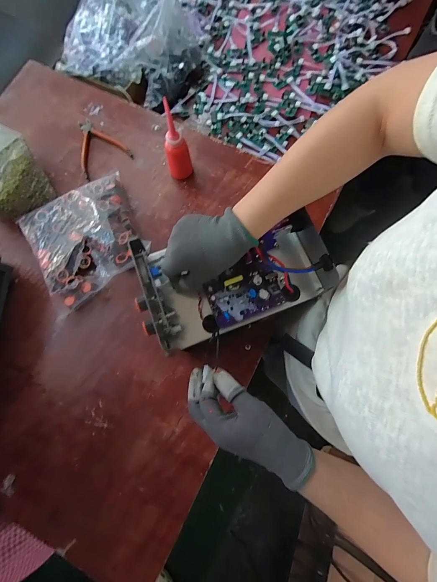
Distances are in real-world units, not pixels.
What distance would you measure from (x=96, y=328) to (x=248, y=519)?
1.070 meters

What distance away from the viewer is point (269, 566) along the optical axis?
1039 millimetres

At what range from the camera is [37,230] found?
54.6cm

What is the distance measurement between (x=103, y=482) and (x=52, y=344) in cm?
25.2

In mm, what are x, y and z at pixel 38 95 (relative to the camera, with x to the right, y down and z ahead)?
(-409, -444, 649)

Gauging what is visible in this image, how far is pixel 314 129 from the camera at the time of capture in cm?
28.4

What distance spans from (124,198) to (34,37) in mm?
659

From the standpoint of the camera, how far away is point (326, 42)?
0.770 m

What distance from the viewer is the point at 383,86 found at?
0.851ft

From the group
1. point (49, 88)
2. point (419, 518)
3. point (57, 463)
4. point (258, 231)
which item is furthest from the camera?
point (49, 88)

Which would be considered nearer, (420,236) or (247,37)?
(420,236)

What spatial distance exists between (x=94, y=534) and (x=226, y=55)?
1.081 m

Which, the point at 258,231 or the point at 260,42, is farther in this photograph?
the point at 260,42

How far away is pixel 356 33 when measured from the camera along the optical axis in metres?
0.767

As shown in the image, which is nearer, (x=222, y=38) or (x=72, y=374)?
(x=72, y=374)

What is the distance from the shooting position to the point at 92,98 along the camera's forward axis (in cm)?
65.3

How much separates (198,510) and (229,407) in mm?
1101

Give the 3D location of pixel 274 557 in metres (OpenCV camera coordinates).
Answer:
(0.207, 0.990, 1.059)

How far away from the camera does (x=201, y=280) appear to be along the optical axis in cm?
36.7

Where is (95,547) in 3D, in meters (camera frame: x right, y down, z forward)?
(-0.190, 0.396, 0.440)

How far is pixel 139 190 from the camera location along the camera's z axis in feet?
1.948

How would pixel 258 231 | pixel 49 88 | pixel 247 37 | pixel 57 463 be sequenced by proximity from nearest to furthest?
1. pixel 258 231
2. pixel 57 463
3. pixel 49 88
4. pixel 247 37

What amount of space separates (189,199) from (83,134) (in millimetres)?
283
